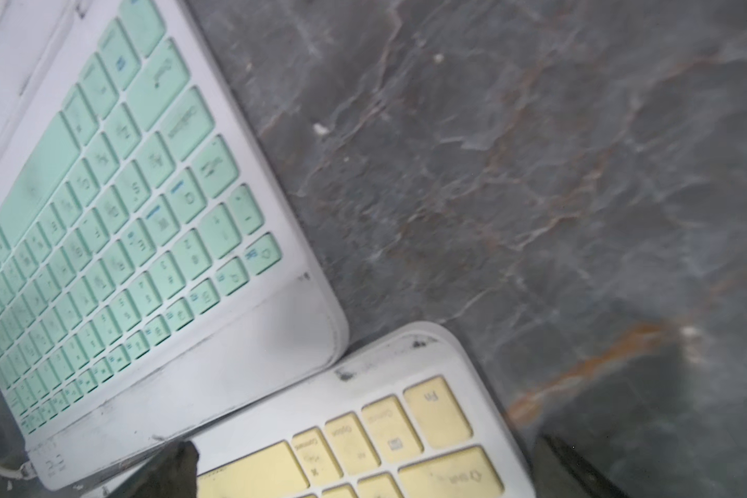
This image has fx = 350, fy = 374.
| TCP correction for the green keyboard at pixel (128, 234) | left: 10 centimetres / up: 3 centimetres |
| distance from fingertips to the wireless keyboard at pixel (368, 472) | 3 centimetres |
| forward gap from the jaw tips along the approach axis to the green keyboard at pixel (128, 234) | 7 centimetres |
